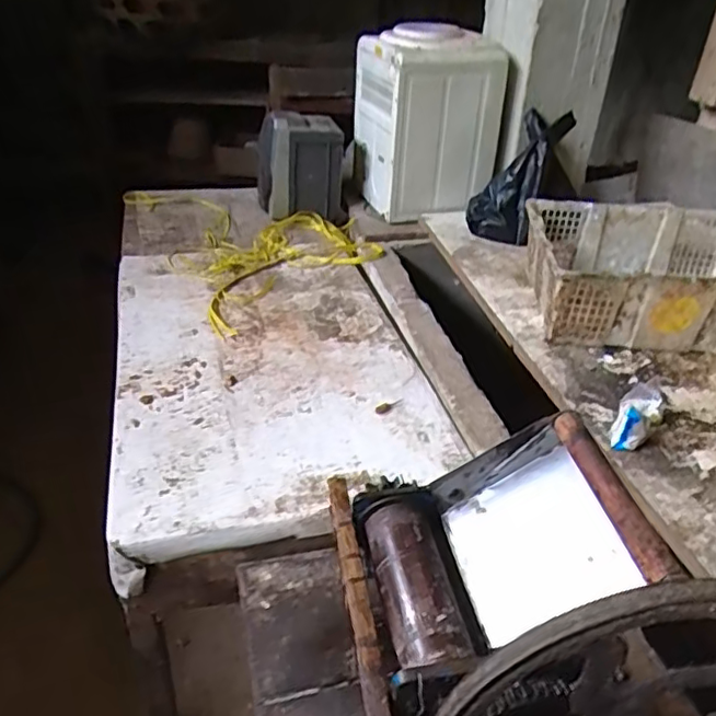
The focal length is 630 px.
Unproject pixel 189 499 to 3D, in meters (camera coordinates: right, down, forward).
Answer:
(-0.238, 0.201, 0.899)

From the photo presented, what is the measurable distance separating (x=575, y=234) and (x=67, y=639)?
1.366 m

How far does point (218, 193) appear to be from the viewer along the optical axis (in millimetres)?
1935

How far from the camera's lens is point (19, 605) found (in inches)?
52.92

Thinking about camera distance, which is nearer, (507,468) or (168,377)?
(507,468)

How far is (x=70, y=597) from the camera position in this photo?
134.6 centimetres

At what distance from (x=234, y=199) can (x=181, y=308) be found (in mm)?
660

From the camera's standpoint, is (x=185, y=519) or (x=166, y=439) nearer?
(x=185, y=519)

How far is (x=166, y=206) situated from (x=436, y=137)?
0.768m

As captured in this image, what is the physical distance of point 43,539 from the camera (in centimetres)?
164.8

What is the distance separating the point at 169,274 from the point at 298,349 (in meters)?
0.429

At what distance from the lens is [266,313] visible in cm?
134.2

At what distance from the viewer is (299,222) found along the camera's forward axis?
5.639 feet

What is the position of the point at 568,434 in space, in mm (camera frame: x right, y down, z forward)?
(176, 64, 529)

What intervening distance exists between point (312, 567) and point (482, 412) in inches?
16.99

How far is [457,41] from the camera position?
5.176 feet

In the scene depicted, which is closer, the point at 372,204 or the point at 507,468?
the point at 507,468

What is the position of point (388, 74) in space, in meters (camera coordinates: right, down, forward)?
(0.073, -0.685, 1.535)

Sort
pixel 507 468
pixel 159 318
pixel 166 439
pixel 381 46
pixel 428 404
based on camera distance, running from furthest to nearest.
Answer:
1. pixel 381 46
2. pixel 159 318
3. pixel 428 404
4. pixel 166 439
5. pixel 507 468

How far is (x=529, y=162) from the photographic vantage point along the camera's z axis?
151.6 cm

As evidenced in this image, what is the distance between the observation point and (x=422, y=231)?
5.414ft

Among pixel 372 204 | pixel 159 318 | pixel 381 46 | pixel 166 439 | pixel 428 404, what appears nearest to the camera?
pixel 166 439

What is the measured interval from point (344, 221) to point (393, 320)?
59.5cm
